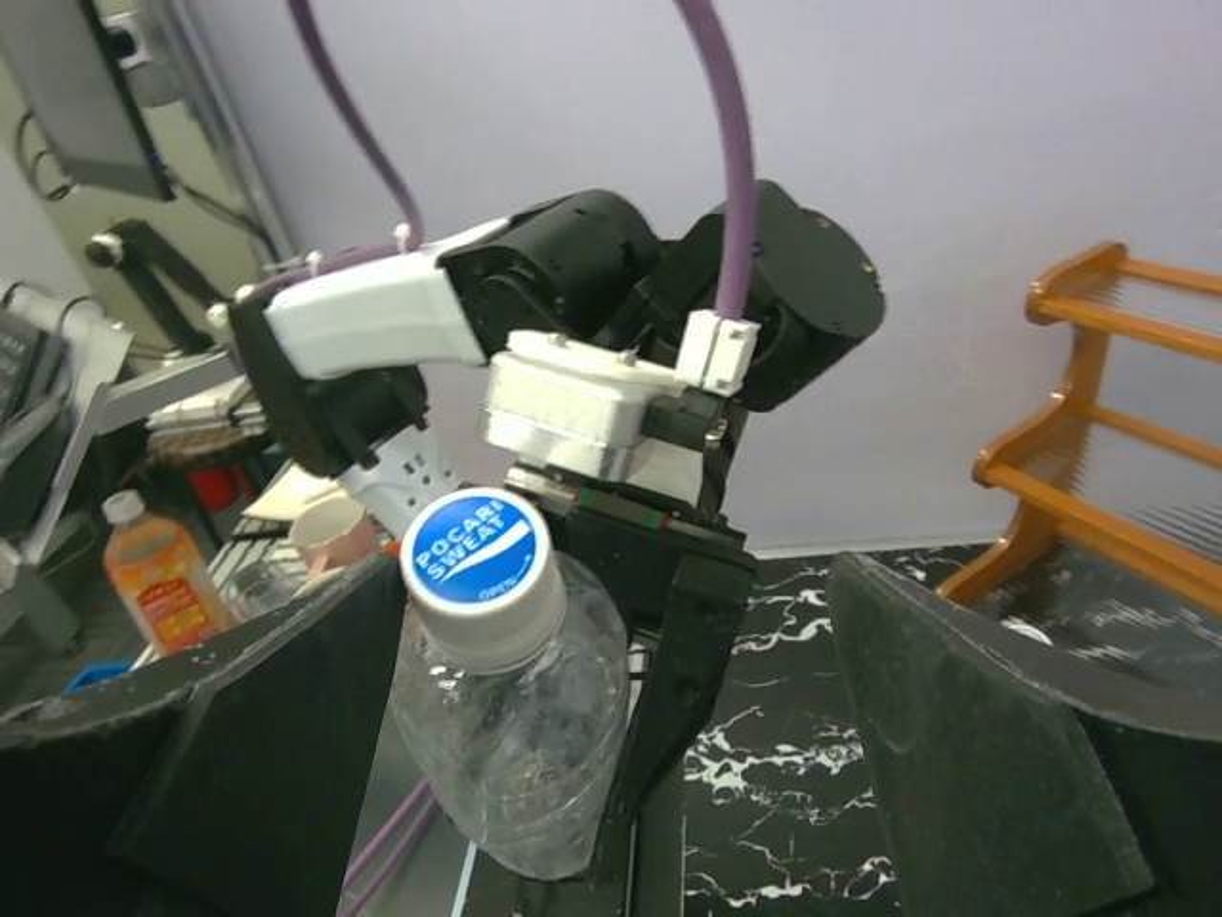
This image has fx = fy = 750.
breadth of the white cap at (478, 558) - 1.1 inches.
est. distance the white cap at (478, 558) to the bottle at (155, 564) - 29.5 inches.
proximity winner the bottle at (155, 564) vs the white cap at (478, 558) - The white cap.
